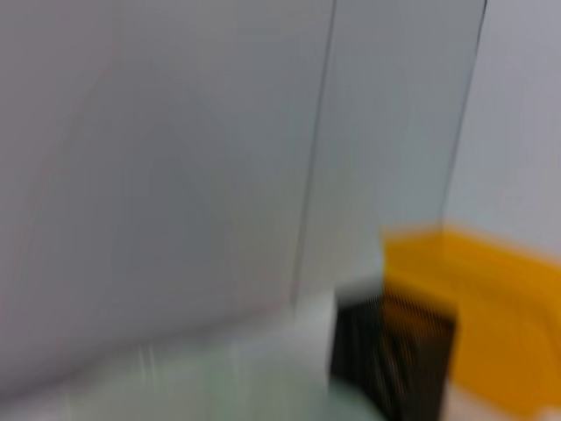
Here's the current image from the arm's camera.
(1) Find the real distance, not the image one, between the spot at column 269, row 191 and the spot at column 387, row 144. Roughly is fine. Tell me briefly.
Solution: Roughly 10 in.
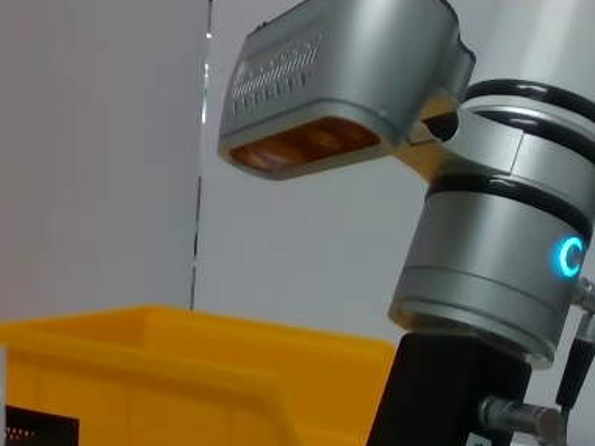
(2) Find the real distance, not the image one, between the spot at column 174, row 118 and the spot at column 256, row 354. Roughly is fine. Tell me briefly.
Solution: Roughly 14 in.
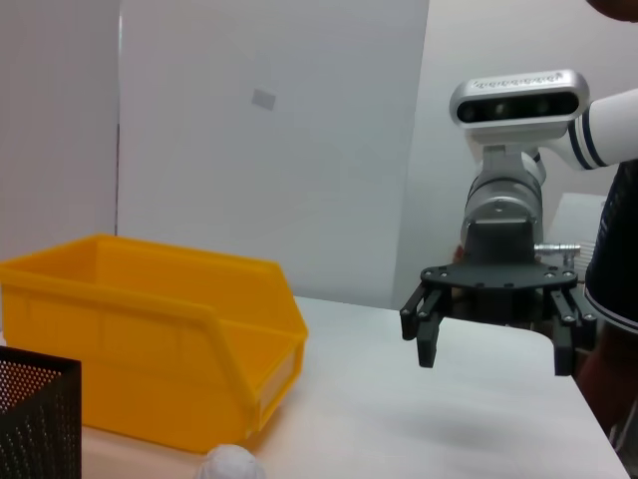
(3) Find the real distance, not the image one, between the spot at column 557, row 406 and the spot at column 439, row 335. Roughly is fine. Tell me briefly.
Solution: Roughly 7 in.
